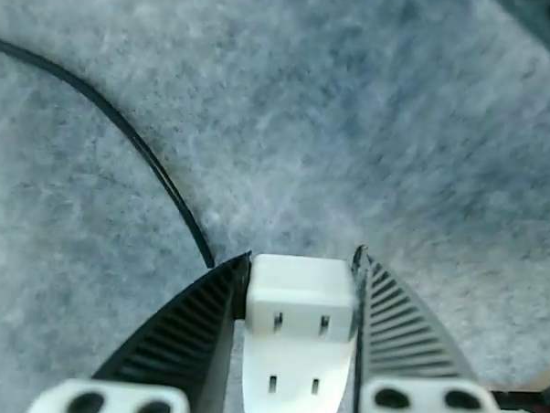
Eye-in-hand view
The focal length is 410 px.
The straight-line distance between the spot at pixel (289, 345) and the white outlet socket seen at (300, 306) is 14 mm.
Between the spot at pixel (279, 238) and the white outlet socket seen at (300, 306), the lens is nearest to the white outlet socket seen at (300, 306).
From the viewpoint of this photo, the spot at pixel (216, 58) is 137 mm away.
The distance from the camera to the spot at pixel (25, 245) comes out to 173 mm.
